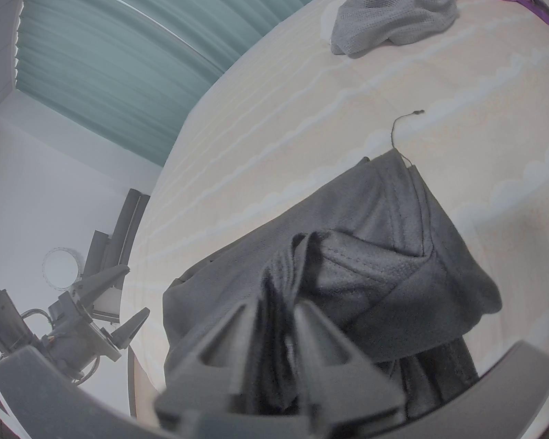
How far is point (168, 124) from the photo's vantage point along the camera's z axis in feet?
5.12

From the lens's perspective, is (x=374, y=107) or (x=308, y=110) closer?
(x=374, y=107)

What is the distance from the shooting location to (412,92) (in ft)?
0.34

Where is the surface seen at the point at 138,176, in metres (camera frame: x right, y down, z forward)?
(-1.767, -0.533, 1.921)

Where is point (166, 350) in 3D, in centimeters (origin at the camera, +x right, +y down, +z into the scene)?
(-17.1, 21.4, 22.2)

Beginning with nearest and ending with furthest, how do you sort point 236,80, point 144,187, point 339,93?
point 339,93 < point 236,80 < point 144,187

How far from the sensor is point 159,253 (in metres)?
0.38

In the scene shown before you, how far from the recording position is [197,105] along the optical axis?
106.4 cm

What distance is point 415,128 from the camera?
99mm

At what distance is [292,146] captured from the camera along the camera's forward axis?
0.606 feet

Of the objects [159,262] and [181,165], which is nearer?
[159,262]

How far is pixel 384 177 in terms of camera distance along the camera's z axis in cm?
10.1

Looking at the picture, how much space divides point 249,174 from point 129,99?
204.4cm

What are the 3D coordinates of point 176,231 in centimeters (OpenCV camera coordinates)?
(-20.0, 2.6, 33.8)

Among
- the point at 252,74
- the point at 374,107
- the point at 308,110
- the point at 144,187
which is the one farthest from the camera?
the point at 144,187

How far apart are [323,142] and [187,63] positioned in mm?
1618

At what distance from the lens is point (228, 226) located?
214 mm

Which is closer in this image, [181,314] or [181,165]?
[181,314]

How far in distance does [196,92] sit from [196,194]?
59.95 inches

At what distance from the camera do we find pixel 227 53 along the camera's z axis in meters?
0.98

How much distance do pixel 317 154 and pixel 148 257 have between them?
1.711ft

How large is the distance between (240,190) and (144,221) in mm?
702

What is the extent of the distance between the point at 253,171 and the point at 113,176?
2459 mm
